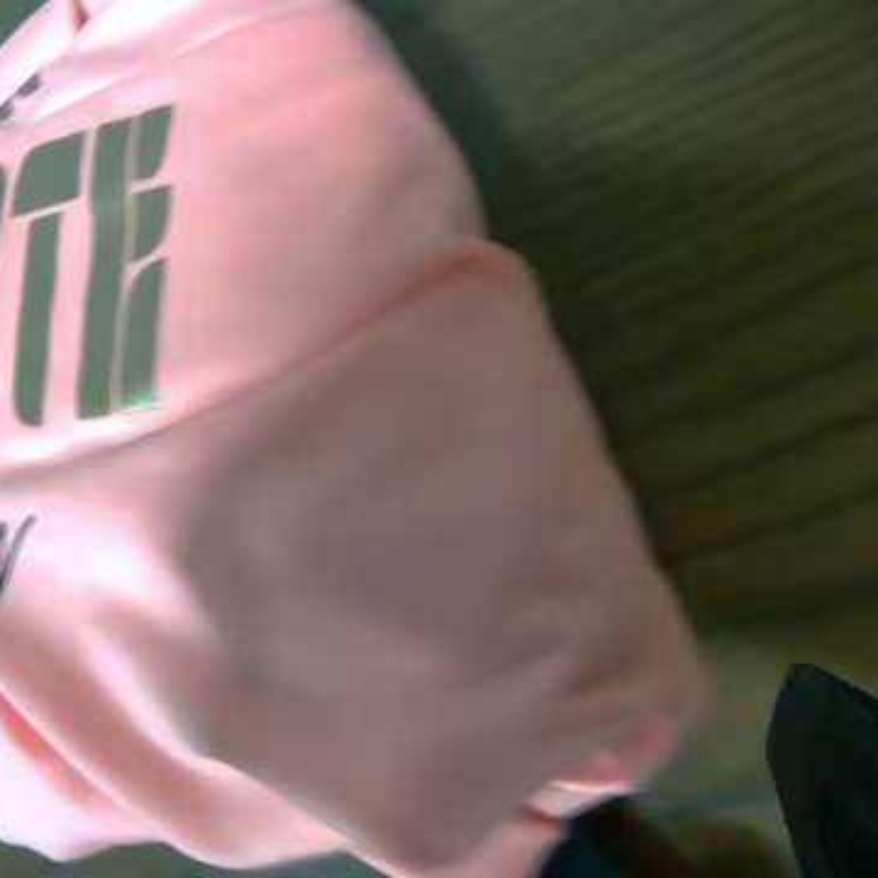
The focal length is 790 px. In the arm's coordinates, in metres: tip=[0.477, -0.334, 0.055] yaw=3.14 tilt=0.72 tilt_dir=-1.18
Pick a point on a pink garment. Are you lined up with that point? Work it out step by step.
Pink garment: pixel (296, 588)
Going straight down, the gripper lands at: (420, 708)
Offset right in the picture ≈ -0.019 m
Offset up in the picture ≈ 0.017 m
Picture right, in the arm's axes = (cos(yaw), sin(yaw)) = (cos(3.14), sin(3.14)) = (-1.000, 0.002)
Picture up, in the arm's axes = (-sin(yaw), cos(yaw)) = (-0.002, -1.000)
Move = offset right · picture right + offset up · picture up = -0.019 · (-1.000, 0.002) + 0.017 · (-0.002, -1.000) = (0.019, -0.017) m
Target = tip + move = (0.477, -0.334) + (0.019, -0.017) = (0.496, -0.351) m
Length of the move = √(0.019² + (-0.017)²) = 0.025 m
Lined up (within 0.02 m)? 0.025 ≥ 0.02, so no
